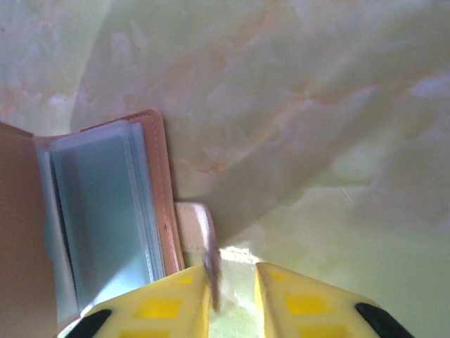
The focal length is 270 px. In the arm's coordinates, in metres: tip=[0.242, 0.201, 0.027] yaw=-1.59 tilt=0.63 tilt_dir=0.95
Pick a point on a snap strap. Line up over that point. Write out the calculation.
Snap strap: at (207, 243)
Where the gripper would land: (252, 260)
Offset right in the picture ≈ -0.020 m
Offset up in the picture ≈ 0.004 m
Picture right, in the arm's axes = (cos(yaw), sin(yaw)) = (cos(-1.59), sin(-1.59)) = (-0.019, -1.000)
Picture up, in the arm's axes = (-sin(yaw), cos(yaw)) = (1.000, -0.019)
Move = offset right · picture right + offset up · picture up = -0.020 · (-0.019, -1.000) + 0.004 · (1.000, -0.019) = (0.004, 0.020) m
Goal = tip + move = (0.242, 0.201) + (0.004, 0.020) = (0.246, 0.221) m
Distance to move = √(0.004² + 0.020²) = 0.02040 m
Lined up before moving (within 0.02 m)? 0.02040 ≥ 0.02, so no
